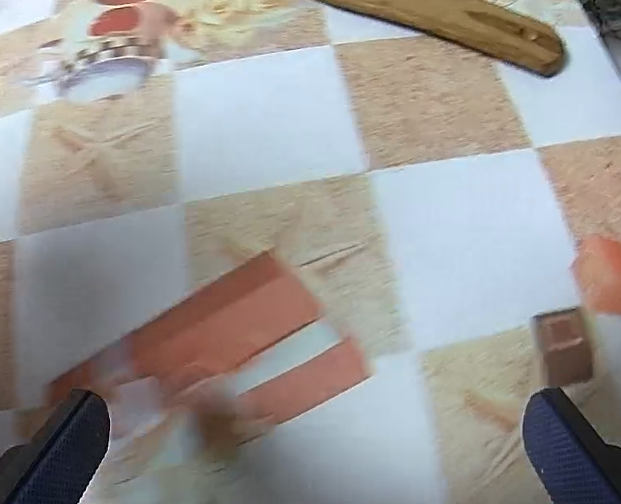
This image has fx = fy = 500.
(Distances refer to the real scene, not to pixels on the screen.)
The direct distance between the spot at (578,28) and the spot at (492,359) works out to 17 cm.
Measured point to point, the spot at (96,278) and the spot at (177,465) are 7 cm apart.
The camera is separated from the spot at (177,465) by 13 cm.
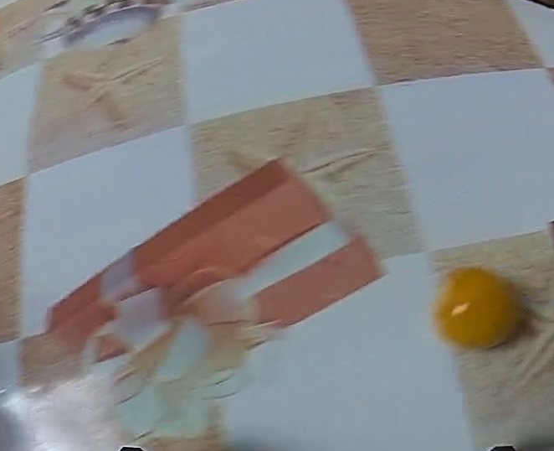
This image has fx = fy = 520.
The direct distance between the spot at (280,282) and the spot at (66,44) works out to 15 cm.
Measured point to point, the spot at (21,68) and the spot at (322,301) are 18 cm apart.
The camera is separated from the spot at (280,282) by 15 cm.
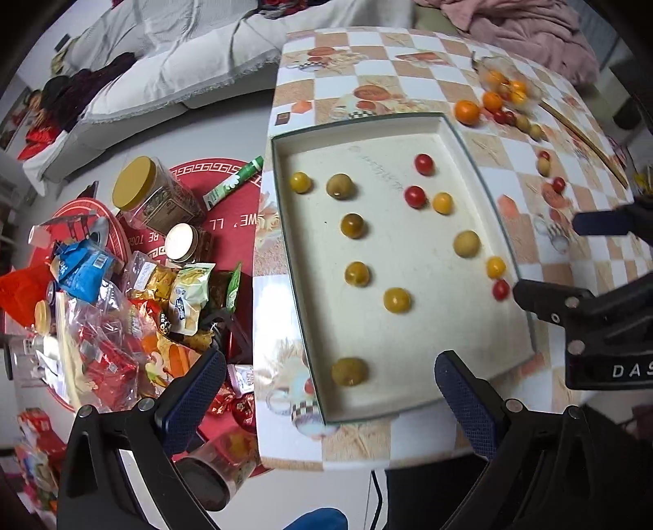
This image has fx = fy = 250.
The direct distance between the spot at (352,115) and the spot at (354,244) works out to 19 cm.
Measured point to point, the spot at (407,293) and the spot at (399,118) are 20 cm apart.
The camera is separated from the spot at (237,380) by 36 cm.
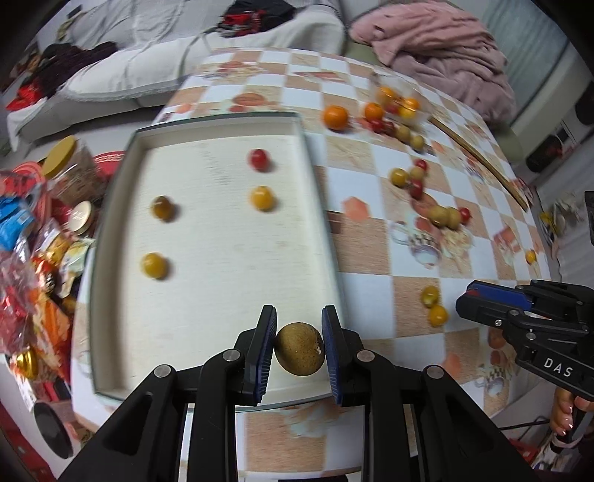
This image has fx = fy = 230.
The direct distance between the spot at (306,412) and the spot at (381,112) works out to 39 cm.
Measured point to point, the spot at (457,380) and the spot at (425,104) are 45 cm apart.
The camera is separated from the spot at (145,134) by 21 cm.
